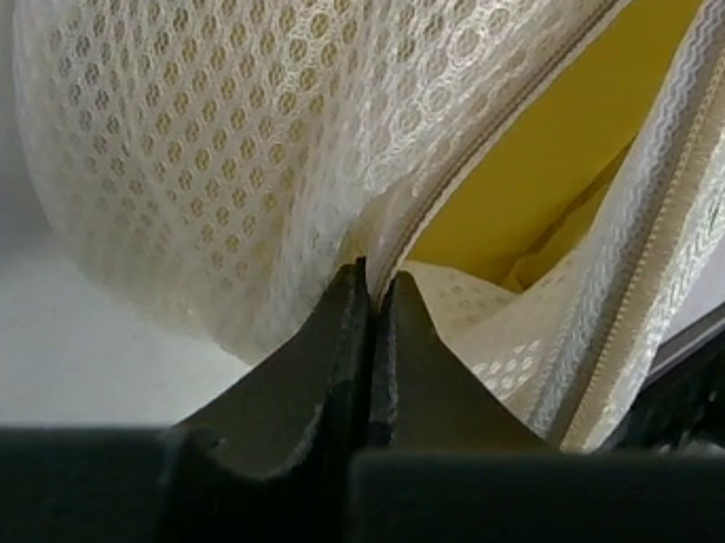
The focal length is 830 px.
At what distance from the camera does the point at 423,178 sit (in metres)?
0.124

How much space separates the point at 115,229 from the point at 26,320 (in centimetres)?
4.3

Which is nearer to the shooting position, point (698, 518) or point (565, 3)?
point (698, 518)

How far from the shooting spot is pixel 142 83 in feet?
0.462

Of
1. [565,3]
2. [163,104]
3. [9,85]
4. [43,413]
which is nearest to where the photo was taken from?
[565,3]

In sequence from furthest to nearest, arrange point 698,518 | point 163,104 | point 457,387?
1. point 163,104
2. point 457,387
3. point 698,518

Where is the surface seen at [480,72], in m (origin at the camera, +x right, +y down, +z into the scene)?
(0.017, -0.029, 0.116)

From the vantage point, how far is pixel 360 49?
0.401 ft

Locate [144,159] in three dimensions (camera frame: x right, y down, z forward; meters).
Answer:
(-0.038, -0.020, 0.147)

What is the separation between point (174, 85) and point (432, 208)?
4.9 cm

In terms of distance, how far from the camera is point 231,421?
3.27 inches

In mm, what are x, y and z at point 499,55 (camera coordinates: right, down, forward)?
(20, -31, 116)

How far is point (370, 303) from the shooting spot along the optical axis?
4.89 inches

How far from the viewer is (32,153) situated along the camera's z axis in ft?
0.525

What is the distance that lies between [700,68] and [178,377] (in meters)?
0.160

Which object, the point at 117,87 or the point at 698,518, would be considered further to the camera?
the point at 117,87

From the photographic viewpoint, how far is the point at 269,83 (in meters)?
0.130

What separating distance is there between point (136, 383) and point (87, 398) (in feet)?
0.042

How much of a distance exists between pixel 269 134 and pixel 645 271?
63 mm

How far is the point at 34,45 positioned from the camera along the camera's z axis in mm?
149

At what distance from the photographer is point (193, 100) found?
13.7 centimetres

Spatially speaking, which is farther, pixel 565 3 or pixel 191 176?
pixel 191 176
